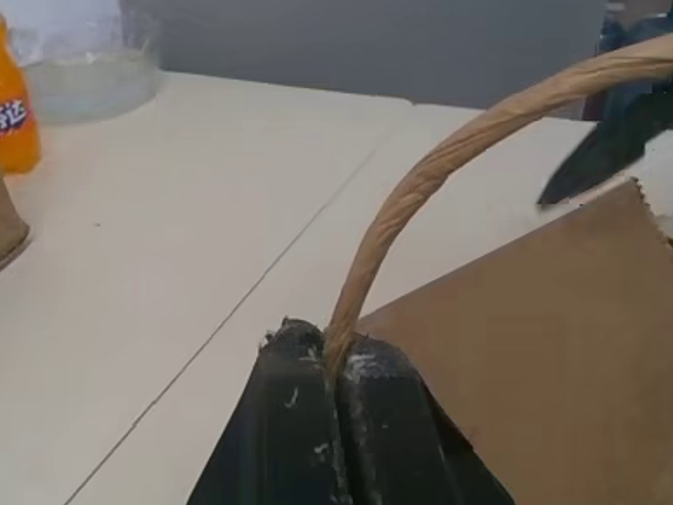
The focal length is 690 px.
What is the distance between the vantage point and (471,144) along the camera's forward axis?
0.084m

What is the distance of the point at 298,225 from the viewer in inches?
18.69

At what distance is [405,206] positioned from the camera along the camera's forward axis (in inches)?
3.54

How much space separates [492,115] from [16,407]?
321mm

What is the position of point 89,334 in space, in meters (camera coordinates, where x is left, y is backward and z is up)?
(0.141, -0.379, -0.047)

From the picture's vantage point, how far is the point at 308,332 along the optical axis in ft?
0.283

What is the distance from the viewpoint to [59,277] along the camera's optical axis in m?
0.429

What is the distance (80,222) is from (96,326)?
126 mm

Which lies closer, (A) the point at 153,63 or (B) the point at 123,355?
(B) the point at 123,355

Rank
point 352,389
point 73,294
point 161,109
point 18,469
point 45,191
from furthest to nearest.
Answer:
point 161,109 > point 45,191 > point 73,294 > point 18,469 > point 352,389

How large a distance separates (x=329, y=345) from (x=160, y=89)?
0.686 metres

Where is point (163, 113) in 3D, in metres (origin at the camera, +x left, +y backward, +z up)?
(0.168, -0.660, 0.135)

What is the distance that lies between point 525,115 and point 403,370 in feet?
0.105

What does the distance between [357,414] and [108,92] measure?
2.081 ft

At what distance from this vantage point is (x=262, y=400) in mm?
72

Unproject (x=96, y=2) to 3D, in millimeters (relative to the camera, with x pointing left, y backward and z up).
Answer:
(282, -793, 294)

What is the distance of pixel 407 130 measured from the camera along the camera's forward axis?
1.977 ft

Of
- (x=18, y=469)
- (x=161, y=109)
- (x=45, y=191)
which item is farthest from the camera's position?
(x=161, y=109)

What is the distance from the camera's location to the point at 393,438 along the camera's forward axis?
0.220 feet

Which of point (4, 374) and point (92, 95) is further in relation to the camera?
point (92, 95)

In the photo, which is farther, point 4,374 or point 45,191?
point 45,191

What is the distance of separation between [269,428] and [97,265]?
0.402m

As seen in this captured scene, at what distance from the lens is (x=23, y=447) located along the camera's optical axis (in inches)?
12.14
